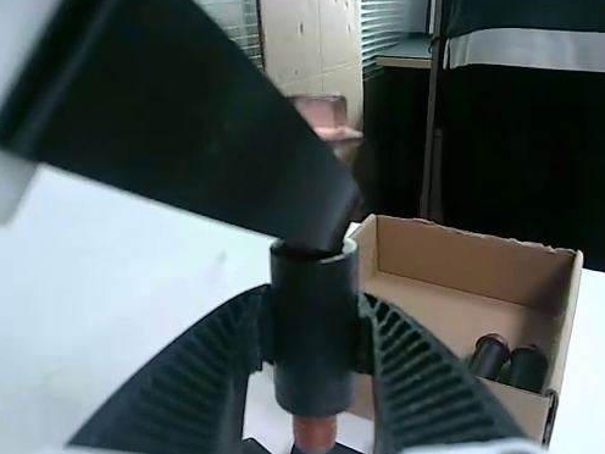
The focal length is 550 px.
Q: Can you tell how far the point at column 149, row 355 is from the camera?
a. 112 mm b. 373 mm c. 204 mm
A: b.
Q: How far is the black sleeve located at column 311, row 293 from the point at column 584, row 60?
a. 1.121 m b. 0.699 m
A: b.
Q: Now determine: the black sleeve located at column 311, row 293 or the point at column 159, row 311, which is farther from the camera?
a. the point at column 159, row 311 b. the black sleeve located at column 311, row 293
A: a.
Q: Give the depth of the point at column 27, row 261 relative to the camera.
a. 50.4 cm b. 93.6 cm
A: a.
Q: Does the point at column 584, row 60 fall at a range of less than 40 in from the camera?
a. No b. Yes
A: b.
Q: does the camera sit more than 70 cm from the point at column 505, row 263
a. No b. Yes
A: a.
